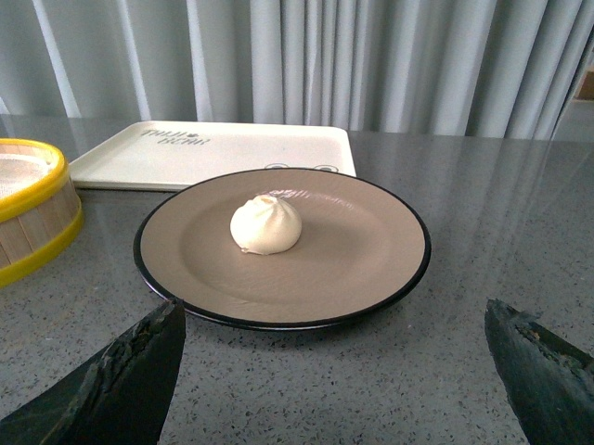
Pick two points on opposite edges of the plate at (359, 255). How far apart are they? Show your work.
Physical span ≈ 21.3 cm
Opposite edges: (134, 249), (430, 249)
Apparent span = 430 - 134 = 296 px
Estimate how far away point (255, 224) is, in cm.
28.8
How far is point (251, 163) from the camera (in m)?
0.544
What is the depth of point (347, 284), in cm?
27.2
